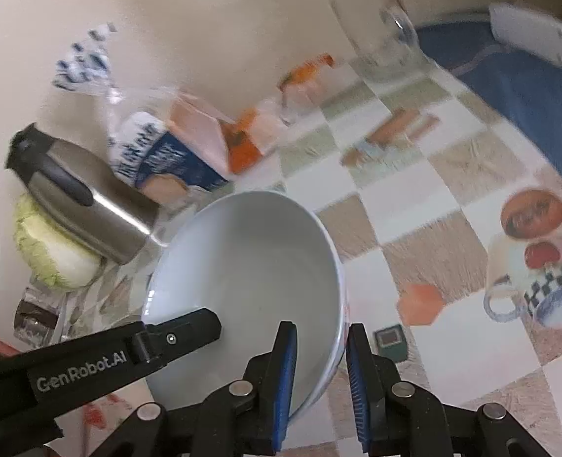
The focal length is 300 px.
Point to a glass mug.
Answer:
(381, 31)

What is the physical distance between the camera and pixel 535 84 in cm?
20.0

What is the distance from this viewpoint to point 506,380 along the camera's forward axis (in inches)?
4.73

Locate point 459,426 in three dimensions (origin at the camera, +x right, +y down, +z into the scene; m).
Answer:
(0.044, 0.050, 0.055)

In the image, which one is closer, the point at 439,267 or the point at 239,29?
the point at 439,267

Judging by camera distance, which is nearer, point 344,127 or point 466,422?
point 466,422

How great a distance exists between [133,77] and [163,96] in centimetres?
14.0

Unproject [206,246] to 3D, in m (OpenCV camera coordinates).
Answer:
(-0.041, 0.010, 0.165)

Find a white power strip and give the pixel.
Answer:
(533,26)

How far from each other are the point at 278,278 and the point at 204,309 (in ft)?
0.144

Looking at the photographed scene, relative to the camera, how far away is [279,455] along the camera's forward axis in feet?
0.561

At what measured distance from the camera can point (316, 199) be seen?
28.0cm

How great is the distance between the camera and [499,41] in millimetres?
251

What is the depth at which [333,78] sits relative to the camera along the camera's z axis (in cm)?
33.8

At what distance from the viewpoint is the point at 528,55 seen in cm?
22.0

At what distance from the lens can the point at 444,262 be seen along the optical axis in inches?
7.15

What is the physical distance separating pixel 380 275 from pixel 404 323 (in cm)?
4.1

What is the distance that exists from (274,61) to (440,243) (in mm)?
367

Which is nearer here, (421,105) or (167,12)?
(421,105)
